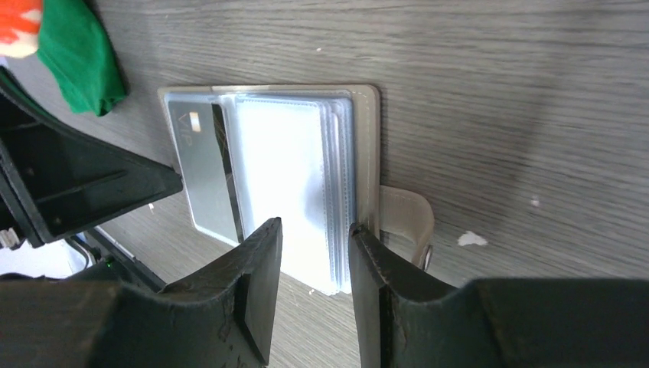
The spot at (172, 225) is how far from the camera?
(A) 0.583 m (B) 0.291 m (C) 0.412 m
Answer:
(B) 0.291 m
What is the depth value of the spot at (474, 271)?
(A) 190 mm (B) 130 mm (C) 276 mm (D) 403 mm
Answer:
(B) 130 mm
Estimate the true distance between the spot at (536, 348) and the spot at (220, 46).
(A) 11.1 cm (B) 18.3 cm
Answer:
(B) 18.3 cm
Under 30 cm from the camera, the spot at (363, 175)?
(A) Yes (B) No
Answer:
(A) Yes
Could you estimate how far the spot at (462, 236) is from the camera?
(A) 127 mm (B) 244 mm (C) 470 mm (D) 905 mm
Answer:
(A) 127 mm
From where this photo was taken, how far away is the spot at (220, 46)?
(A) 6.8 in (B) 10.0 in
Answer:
(A) 6.8 in
